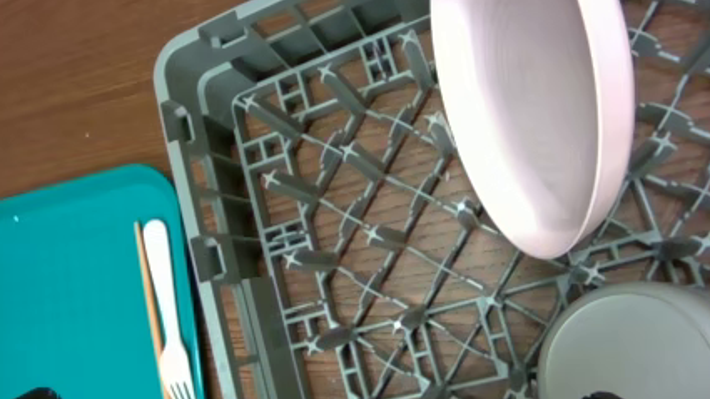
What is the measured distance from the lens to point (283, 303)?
0.403 m

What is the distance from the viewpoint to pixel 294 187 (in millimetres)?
395

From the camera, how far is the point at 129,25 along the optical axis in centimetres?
49.9

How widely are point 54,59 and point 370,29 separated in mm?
328

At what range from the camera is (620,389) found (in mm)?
263

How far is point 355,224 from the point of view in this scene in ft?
1.324

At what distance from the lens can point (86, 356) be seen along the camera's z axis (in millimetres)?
458

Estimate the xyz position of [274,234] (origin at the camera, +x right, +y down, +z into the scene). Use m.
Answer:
(-0.062, 0.027, 0.414)

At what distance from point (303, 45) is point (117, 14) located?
8.72 inches

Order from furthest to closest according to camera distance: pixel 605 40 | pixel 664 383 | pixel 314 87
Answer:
pixel 314 87, pixel 664 383, pixel 605 40

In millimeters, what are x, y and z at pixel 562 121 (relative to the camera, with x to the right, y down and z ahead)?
(98, -37, 266)

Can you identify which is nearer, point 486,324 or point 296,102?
point 486,324

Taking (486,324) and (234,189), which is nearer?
(486,324)

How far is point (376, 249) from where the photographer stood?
0.402 meters

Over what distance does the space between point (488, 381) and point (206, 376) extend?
0.720ft

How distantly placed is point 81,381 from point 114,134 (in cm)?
22.4

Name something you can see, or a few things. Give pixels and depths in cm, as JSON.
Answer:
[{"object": "fork", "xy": [166, 318], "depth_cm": 43.5}, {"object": "plate", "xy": [533, 82], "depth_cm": 28.8}, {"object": "bowl", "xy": [669, 384], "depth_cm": 24.9}]

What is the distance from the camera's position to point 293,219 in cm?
41.8
